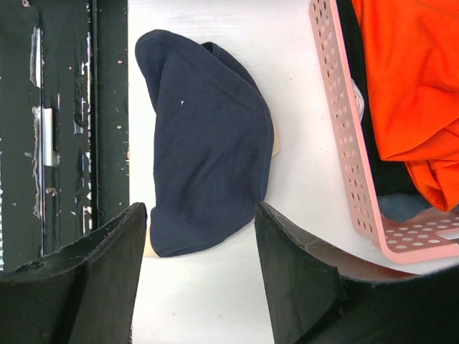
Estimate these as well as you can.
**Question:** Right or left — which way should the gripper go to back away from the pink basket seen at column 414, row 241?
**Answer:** left

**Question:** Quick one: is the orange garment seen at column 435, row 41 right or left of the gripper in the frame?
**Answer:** right

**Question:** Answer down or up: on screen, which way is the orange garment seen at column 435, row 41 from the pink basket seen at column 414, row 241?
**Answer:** up

